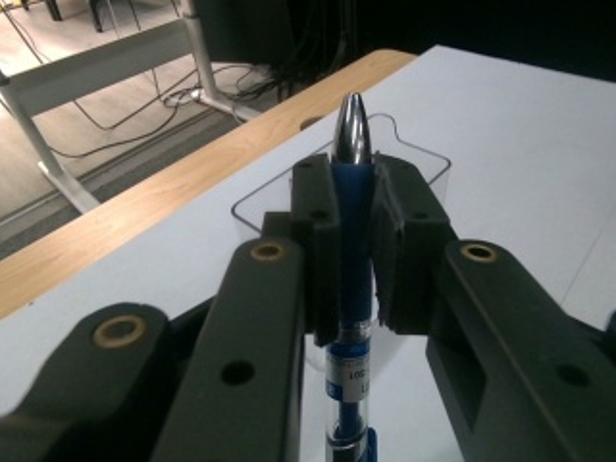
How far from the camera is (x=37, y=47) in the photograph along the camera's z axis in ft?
8.56

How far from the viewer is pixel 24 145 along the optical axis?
1834 millimetres

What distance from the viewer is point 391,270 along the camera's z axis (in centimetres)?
8.7

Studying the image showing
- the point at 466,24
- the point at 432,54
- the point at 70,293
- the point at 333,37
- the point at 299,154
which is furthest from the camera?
the point at 333,37

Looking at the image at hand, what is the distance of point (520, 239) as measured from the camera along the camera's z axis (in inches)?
12.48

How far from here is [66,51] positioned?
254.0cm

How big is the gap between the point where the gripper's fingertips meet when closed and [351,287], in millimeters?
20

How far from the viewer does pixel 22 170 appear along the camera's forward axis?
167.4 cm

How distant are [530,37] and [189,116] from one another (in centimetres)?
142.9

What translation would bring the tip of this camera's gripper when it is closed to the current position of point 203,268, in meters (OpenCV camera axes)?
(-0.089, 0.034, 0.221)

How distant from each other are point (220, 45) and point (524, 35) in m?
1.41

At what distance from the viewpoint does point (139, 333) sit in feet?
0.21

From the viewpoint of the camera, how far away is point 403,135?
440 mm

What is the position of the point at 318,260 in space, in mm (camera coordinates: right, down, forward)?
(2, 6, 83)

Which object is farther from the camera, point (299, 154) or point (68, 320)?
point (299, 154)

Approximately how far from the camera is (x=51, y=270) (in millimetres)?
369

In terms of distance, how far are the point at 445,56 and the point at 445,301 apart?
23.00 inches

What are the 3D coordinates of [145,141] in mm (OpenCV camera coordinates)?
(-688, -380, 1793)

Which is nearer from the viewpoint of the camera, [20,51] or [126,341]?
[126,341]

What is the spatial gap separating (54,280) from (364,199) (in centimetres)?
34.5

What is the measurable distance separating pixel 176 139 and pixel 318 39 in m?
0.73

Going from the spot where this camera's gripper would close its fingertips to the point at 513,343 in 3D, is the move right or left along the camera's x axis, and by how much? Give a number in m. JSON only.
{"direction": "right", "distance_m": 0.021}

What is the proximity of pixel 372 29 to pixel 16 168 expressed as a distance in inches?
58.16

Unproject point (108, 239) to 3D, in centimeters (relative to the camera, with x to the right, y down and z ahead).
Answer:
(-18.4, 0.8, 39.2)

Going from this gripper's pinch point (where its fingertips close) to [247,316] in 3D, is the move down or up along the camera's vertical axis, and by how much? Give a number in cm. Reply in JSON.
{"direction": "down", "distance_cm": 1.8}

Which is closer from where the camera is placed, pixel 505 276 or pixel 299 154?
pixel 505 276

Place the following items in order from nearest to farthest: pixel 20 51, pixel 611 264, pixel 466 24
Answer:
pixel 611 264, pixel 466 24, pixel 20 51
